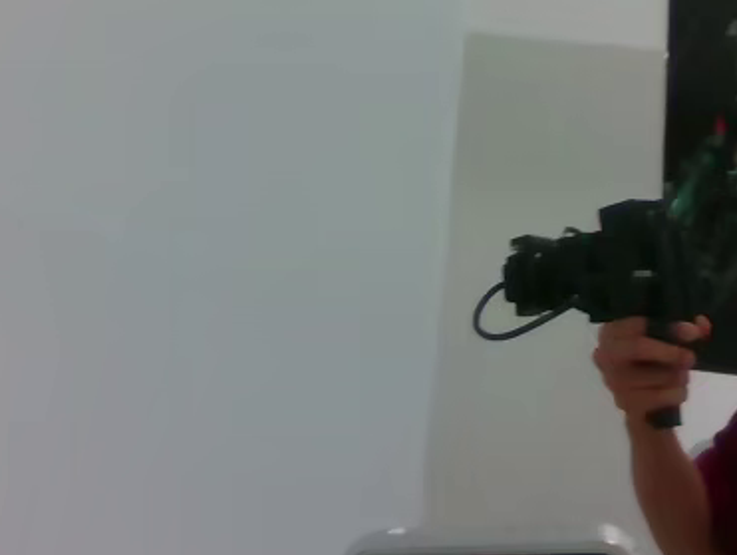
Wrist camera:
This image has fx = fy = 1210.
The distance between the lens and the spot at pixel (300, 464) is 82 centimetres.
Looking through the camera, the spot at pixel (440, 108) is about 90 centimetres away.
In camera coordinates, the spot at pixel (650, 122) has a depth of 192 centimetres.
The camera is separated from the spot at pixel (549, 8) by 199 centimetres.
The depth of the spot at pixel (555, 474) is 178 centimetres.
From the viewpoint of this photo, the spot at pixel (610, 301) is 92 centimetres away.
The spot at pixel (602, 498) appears at a camera distance of 177 centimetres.
